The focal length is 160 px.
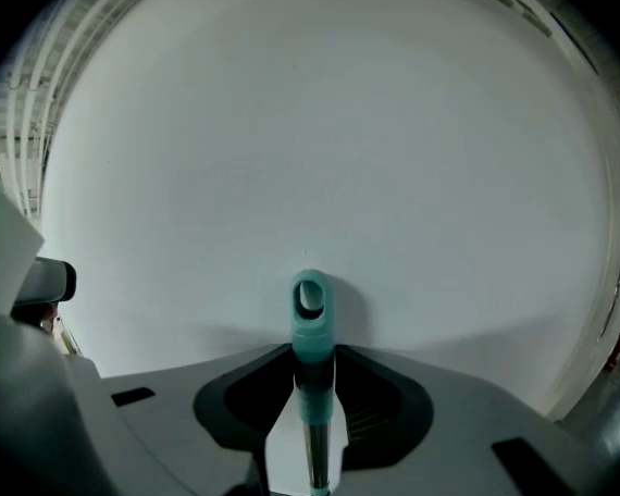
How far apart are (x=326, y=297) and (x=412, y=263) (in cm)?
5.2

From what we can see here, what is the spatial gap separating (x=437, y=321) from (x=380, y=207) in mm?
76

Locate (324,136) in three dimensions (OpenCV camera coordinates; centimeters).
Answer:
(0.7, -6.1, 8.0)

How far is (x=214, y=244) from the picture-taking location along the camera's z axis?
9.9cm

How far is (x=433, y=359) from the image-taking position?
0.089 meters

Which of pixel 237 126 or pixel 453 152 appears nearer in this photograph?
pixel 453 152

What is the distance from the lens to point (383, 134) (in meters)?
0.075

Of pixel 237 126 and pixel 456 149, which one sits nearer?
pixel 456 149

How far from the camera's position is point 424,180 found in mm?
73

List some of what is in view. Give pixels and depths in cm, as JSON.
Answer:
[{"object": "mop", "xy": [311, 336], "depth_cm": 8.6}, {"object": "white wall", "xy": [319, 141], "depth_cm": 8.1}]

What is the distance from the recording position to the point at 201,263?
10.2cm

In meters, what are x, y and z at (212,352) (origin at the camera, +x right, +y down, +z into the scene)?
(-0.078, 0.081, 0.104)

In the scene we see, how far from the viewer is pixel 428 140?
0.231 feet

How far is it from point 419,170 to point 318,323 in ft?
0.331

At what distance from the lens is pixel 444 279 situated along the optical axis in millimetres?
76

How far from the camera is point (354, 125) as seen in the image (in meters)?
0.077

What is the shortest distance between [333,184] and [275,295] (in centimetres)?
7.0
